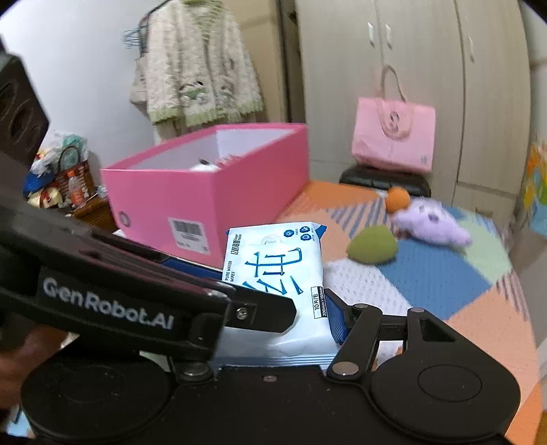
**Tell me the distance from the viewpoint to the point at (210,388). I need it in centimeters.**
5.0cm

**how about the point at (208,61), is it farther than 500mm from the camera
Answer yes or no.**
Yes

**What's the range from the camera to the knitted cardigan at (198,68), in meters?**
0.867m

